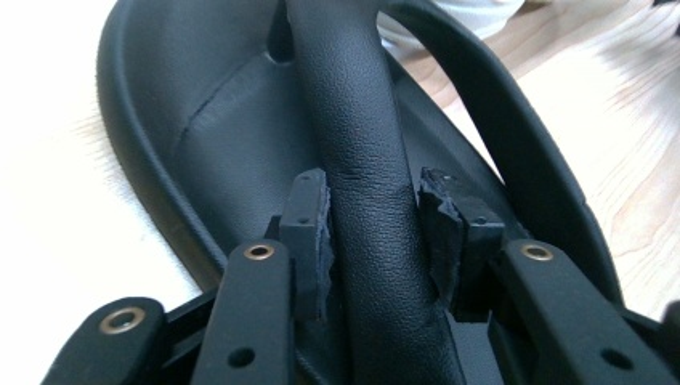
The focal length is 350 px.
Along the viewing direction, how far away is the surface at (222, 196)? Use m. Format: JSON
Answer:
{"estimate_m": 0.110}
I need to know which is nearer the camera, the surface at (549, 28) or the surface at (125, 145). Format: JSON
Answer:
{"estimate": "surface at (125, 145)"}
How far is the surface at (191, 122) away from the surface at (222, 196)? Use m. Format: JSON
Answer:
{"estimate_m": 0.030}
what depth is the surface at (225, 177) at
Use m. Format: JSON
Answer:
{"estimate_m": 0.115}
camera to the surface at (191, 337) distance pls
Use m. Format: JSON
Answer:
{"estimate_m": 0.065}
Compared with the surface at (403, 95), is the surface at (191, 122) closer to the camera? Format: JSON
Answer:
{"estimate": true}
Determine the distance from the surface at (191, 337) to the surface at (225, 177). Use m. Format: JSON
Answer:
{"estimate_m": 0.060}
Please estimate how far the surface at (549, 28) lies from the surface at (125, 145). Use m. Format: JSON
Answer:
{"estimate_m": 0.279}
